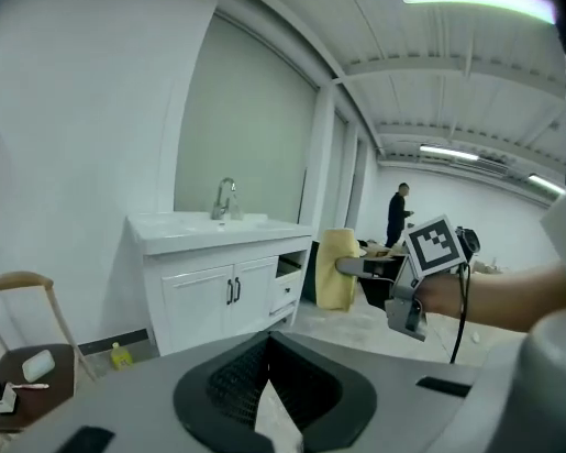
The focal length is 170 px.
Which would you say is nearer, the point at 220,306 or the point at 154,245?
the point at 154,245

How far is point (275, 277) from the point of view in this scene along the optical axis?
35.78 inches

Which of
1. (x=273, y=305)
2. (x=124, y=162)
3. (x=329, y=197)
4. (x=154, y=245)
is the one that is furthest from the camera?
(x=329, y=197)

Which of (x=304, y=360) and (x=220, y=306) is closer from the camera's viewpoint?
(x=304, y=360)

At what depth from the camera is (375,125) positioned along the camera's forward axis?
3224mm

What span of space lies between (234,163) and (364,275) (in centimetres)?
127.1

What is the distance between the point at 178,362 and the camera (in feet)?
0.179

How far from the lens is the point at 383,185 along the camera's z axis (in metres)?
4.604

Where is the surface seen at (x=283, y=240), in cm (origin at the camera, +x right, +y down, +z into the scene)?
(0.1, 7.4, 89.3)

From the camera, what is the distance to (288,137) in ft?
5.650

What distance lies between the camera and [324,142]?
6.776 ft

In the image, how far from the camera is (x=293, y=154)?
1834 millimetres

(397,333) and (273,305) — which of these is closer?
(273,305)

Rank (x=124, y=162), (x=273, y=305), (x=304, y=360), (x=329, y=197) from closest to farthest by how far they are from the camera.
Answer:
(x=304, y=360), (x=124, y=162), (x=273, y=305), (x=329, y=197)

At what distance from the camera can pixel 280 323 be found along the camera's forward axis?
122.1 centimetres

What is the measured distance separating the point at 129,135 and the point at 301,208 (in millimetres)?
1898

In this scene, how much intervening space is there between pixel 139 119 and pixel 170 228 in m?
0.660

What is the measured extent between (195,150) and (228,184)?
326 millimetres

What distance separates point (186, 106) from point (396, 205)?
11.263 feet

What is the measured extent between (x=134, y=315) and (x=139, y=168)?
2.802 feet

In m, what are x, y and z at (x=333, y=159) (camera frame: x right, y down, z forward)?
(0.836, -1.103, 2.668)

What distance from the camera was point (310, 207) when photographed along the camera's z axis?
2146 millimetres

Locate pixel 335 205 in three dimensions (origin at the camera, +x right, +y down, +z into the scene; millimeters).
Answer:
(958, -398, 3001)
